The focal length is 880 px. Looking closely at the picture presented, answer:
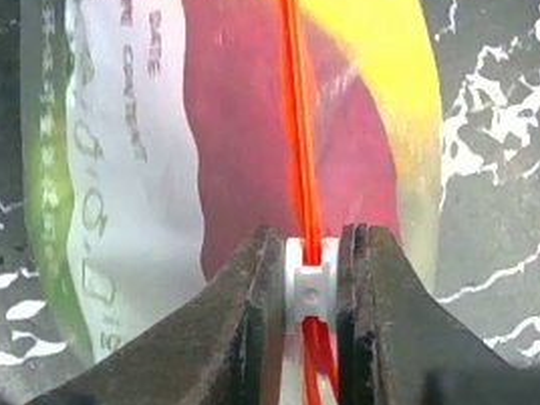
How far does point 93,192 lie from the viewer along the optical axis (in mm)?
196

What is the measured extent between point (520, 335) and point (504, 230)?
0.050 meters

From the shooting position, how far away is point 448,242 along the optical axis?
41.0 centimetres

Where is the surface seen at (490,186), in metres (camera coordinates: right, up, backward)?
(0.107, 0.008, -0.417)

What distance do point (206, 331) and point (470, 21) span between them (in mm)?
354

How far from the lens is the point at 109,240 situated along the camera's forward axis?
0.637 feet

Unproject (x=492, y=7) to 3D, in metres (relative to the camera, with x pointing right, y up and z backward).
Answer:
(0.112, 0.098, -0.425)

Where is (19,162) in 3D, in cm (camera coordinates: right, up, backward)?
(-10.5, 1.8, -38.4)

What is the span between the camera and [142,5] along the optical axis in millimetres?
179

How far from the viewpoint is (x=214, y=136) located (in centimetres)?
16.7

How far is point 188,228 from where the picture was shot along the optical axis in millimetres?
175

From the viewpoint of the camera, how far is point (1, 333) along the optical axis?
378 millimetres

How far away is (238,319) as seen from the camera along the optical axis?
0.341 feet

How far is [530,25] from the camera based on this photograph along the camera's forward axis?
0.427 metres
